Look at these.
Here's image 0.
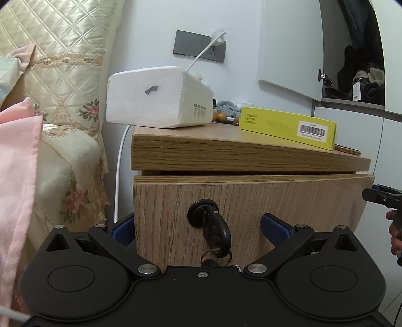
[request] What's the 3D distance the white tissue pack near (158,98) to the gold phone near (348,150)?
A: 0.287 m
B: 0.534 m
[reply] A: 0.287 m
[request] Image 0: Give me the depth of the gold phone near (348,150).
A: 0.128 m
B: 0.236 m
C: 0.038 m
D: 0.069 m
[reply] B: 0.236 m
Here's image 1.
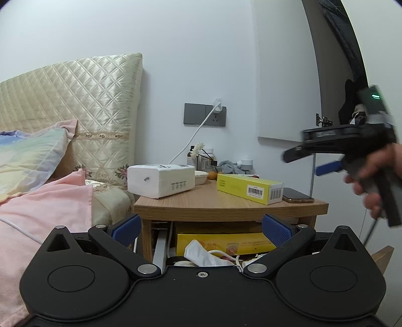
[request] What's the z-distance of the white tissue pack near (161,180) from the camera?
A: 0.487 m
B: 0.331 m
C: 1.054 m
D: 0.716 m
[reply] B: 0.331 m
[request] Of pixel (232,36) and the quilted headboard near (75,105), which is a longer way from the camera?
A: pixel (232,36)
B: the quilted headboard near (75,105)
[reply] A: pixel (232,36)
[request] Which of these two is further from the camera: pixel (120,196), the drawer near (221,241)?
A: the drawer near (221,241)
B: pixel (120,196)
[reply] B: pixel (120,196)
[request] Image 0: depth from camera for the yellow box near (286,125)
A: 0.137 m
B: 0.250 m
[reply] B: 0.250 m
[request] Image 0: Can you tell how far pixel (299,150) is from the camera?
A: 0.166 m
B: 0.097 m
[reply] A: 0.166 m
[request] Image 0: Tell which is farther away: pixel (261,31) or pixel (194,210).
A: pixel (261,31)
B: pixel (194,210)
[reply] A: pixel (261,31)
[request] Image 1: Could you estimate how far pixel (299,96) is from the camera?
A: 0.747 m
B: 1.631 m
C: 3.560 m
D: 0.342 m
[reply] A: 0.747 m
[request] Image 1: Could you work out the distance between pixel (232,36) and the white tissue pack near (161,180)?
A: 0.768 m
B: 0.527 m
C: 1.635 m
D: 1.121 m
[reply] A: 0.768 m
